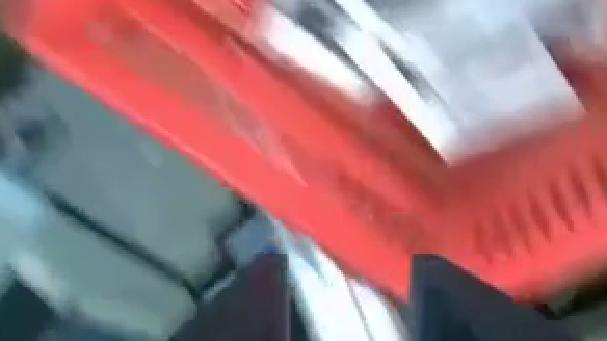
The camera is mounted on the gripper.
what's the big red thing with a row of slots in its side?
a plastic tray or basket

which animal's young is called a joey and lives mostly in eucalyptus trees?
koala

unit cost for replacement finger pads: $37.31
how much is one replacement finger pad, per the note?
$37.31

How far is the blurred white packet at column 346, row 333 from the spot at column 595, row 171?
9.6 centimeters

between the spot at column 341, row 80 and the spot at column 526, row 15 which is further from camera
The spot at column 341, row 80

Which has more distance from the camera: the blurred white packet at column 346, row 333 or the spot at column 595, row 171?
The blurred white packet at column 346, row 333

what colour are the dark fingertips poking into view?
They are a dark grey, close to black.

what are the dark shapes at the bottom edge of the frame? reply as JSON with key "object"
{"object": "gripper fingers"}

